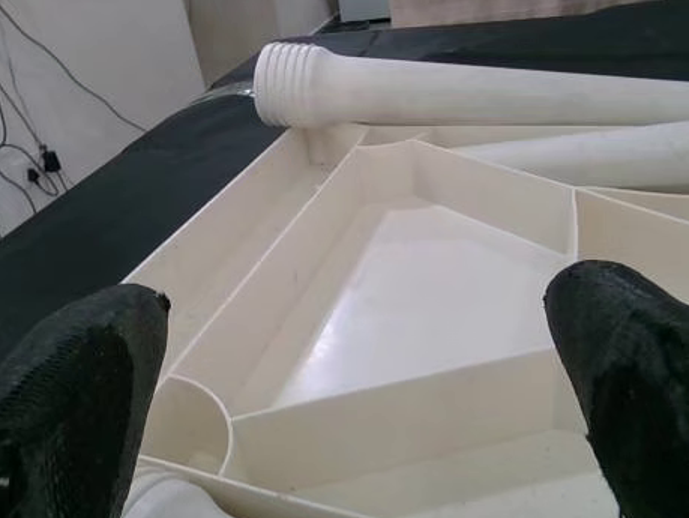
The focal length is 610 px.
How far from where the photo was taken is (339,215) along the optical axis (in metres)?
0.28

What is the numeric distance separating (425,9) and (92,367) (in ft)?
4.28

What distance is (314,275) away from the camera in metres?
0.26

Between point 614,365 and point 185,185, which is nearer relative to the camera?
point 614,365

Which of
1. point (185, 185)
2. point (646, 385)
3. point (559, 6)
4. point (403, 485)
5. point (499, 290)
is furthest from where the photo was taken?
point (559, 6)

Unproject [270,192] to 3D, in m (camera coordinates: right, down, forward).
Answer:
(-0.037, -0.032, 0.301)

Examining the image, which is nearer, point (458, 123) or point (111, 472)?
point (111, 472)

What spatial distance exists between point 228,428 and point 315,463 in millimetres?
26

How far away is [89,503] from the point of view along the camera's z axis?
72mm

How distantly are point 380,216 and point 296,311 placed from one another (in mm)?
79

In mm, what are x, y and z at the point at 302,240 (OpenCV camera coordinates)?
(-18, -7, 255)

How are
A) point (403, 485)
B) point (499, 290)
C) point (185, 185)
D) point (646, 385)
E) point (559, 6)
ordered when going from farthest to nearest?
point (559, 6), point (185, 185), point (499, 290), point (403, 485), point (646, 385)

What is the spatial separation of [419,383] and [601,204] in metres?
0.12

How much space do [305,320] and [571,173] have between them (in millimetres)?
133

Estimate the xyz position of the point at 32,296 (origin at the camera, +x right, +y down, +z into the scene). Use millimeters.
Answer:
(-154, 19, 292)

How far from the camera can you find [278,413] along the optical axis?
161mm

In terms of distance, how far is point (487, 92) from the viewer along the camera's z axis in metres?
0.31

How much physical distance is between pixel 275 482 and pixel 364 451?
1.00 inches

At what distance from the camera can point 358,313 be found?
0.23 metres

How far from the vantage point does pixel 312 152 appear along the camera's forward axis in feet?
1.12

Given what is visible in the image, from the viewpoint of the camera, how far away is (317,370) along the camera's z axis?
0.684 ft

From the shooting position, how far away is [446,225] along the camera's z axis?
28.1cm

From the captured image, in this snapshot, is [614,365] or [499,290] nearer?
[614,365]
